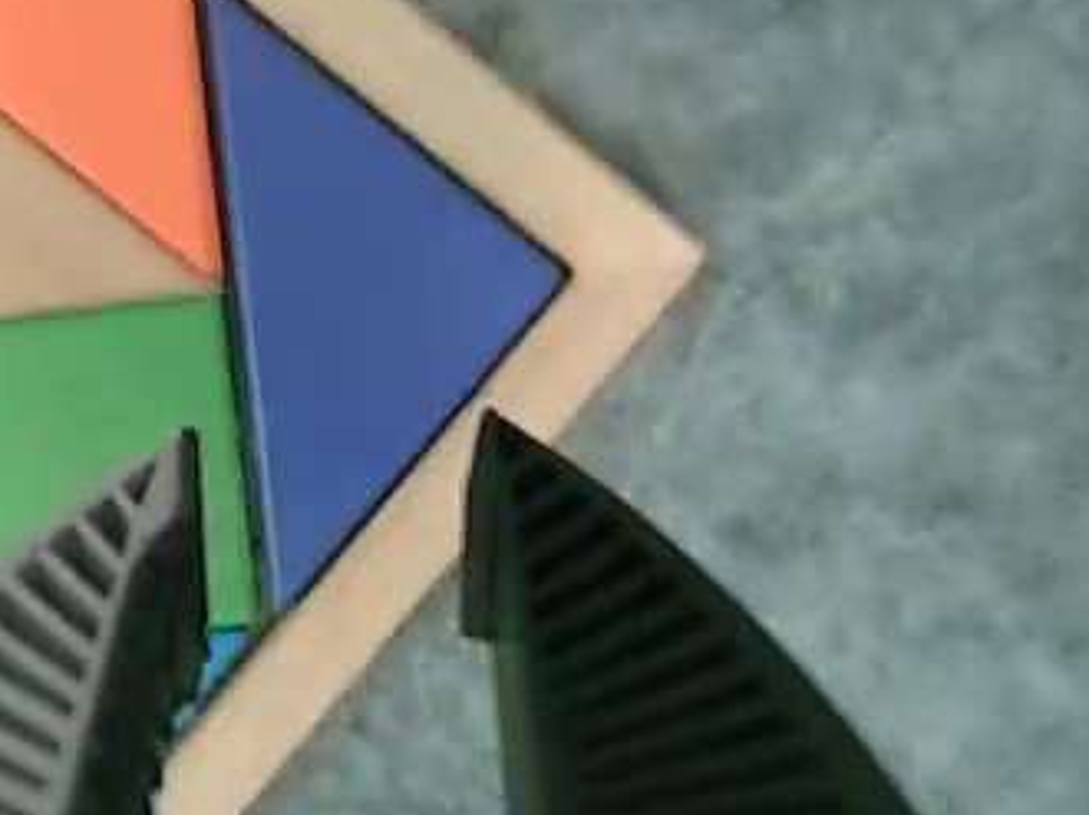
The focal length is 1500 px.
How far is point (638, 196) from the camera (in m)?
0.143
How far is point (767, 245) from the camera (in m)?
0.143
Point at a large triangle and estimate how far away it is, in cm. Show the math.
Position in the image: (384, 285)
Opposite edges: (240, 294), (548, 257)
Size in pixels = √((548 − 240)² + (294 − 257)²) = 310 px
True size ≈ 3.1 cm
Distance = focal length × true size / size in pixels = 1500 × 3.1 / 310 = 15.0 cm
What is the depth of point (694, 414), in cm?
14.7
